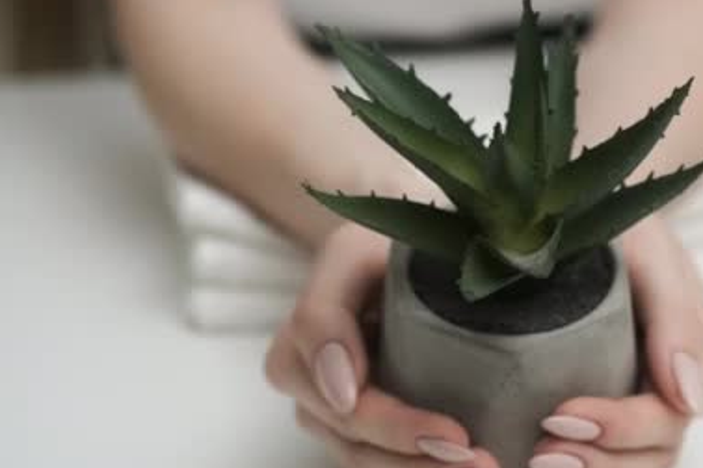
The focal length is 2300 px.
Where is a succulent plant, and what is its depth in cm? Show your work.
Pixel: (504, 166)
Edges: (304, 184), (679, 192)
Size in pixels = √((679 − 304)² + (192 − 184)²) = 375 px
Actual size ≈ 12.5 cm
Depth = focal length × actual size / size in pixels = 2300 × 12.5 / 375 = 76.7 cm
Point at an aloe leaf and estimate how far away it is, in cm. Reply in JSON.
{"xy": [529, 93], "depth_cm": 76.8}
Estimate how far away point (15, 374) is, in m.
0.990
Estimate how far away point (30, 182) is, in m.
1.119
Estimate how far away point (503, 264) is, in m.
0.772
